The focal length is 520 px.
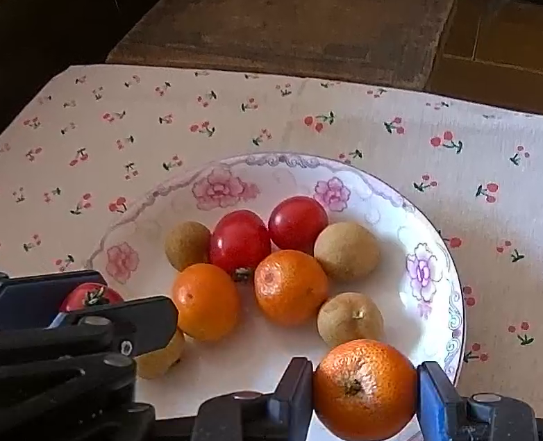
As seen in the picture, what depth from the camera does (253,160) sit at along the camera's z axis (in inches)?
10.88

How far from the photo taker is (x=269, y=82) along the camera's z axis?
0.362 metres

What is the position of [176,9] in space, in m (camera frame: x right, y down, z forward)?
(-0.095, -0.199, 0.460)

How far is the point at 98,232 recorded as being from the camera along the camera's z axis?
1.024 ft

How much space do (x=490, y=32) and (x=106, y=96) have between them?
25.01 inches

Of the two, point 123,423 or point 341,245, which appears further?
point 341,245

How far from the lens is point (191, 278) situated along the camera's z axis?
23.5cm

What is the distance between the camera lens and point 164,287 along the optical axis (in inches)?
10.49

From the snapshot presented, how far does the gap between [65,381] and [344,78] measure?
1.007 feet

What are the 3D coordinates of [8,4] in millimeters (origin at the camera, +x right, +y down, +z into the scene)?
(-258, -205, 419)

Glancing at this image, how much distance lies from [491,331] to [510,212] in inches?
2.90

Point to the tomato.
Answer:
[92, 296]

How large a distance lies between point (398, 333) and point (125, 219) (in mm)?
151

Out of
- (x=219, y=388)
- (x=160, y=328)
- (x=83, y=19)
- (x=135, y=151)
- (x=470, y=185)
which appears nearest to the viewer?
(x=160, y=328)

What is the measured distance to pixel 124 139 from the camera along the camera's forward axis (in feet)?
1.185

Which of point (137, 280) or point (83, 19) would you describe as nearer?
point (137, 280)

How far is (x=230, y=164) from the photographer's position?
27.8 centimetres

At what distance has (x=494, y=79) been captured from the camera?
2.276ft
